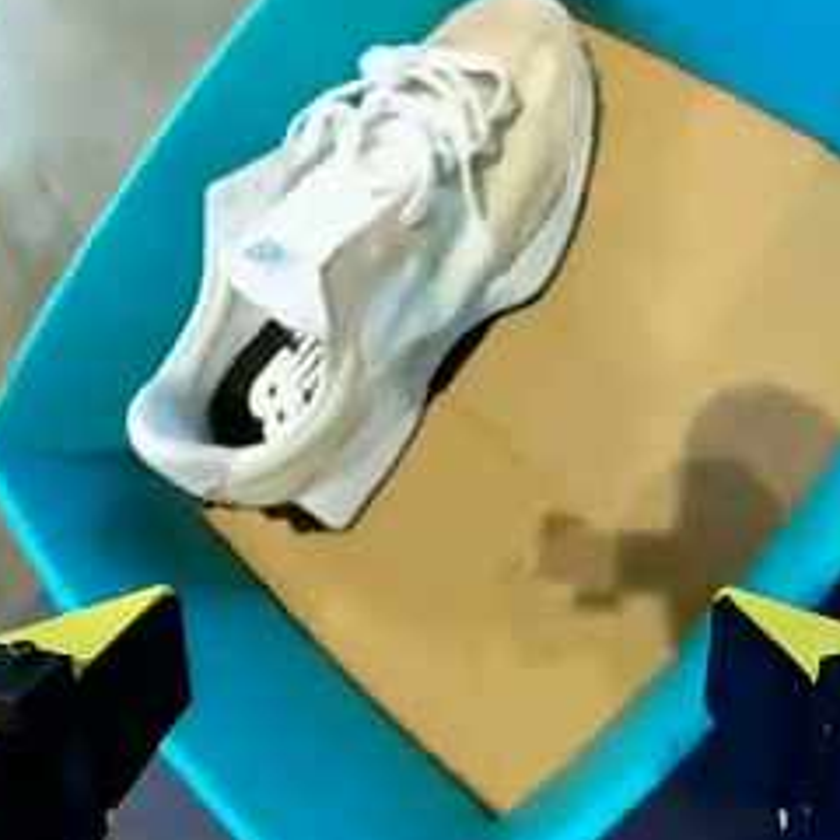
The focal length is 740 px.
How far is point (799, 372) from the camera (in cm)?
30.6
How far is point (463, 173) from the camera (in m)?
0.30
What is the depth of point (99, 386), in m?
0.34
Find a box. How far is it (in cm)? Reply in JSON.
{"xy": [778, 15], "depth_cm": 26.0}
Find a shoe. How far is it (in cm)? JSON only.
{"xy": [411, 208], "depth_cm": 28.2}
